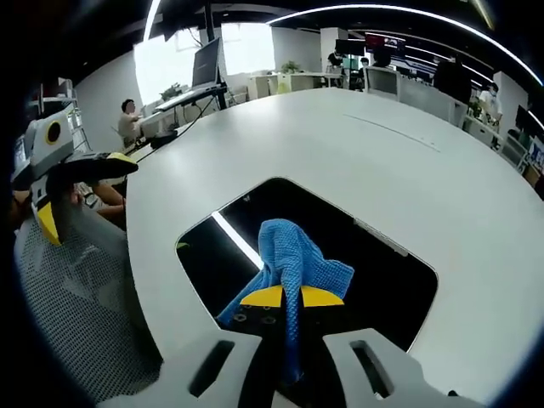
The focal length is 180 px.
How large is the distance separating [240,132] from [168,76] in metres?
4.413

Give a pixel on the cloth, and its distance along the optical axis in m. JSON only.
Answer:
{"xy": [293, 255], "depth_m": 0.118}

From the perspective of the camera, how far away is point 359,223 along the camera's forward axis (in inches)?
6.51

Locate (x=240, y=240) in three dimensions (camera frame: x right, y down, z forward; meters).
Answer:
(-0.039, 0.032, 0.165)

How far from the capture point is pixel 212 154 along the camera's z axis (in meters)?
0.318

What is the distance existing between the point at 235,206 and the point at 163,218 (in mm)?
106

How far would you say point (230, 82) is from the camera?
12.151ft

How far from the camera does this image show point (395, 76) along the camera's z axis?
1.156 metres

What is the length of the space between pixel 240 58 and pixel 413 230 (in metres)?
5.325

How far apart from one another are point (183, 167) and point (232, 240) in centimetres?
21.9

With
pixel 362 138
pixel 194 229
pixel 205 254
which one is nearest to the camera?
pixel 205 254

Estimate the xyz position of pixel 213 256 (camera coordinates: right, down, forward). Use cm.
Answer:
(-6.3, 4.6, 15.3)

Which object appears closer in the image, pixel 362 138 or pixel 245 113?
pixel 362 138

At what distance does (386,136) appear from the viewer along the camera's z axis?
1.106ft

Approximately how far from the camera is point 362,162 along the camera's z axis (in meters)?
0.253

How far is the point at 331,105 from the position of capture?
0.541 m

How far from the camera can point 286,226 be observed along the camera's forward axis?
0.139 m

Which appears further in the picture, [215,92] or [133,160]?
[215,92]

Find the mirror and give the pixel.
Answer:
(374, 272)
